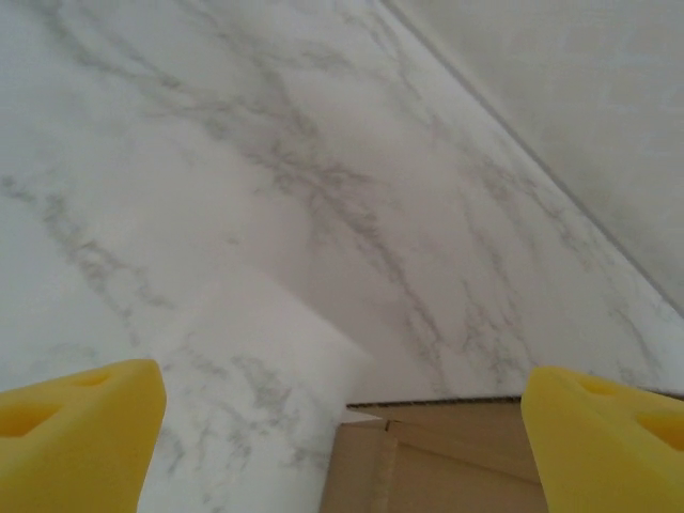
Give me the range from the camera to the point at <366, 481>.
Somewhere near 20.5 centimetres.
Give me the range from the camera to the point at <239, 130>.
Somewhere near 26.8 centimetres.
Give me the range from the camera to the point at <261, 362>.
Somewhere near 23.1 centimetres.
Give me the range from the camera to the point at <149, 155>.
Somewhere near 23.4 centimetres.
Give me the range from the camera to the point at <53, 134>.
Somewhere near 21.4 centimetres.
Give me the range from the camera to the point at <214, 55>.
Somewhere near 27.6 centimetres.
